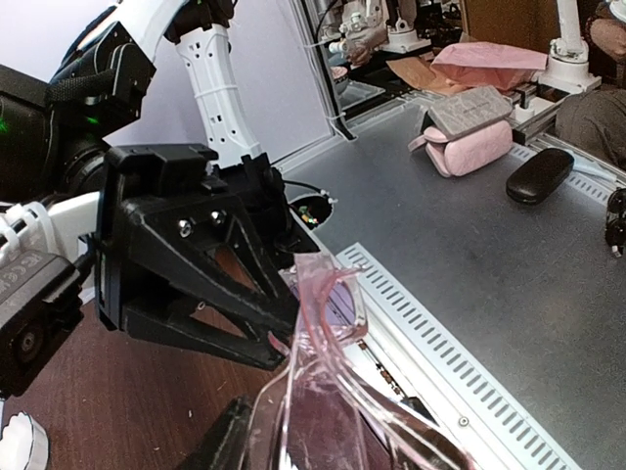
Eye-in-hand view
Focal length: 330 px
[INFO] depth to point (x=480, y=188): 474 mm
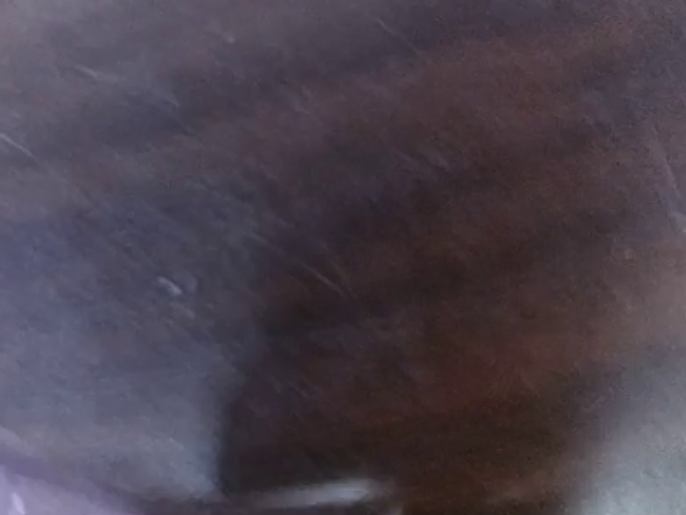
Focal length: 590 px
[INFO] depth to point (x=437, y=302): 88 mm
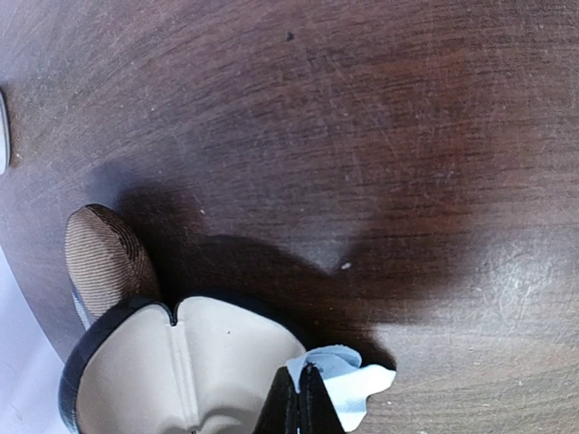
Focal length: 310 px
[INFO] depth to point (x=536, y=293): 72 mm
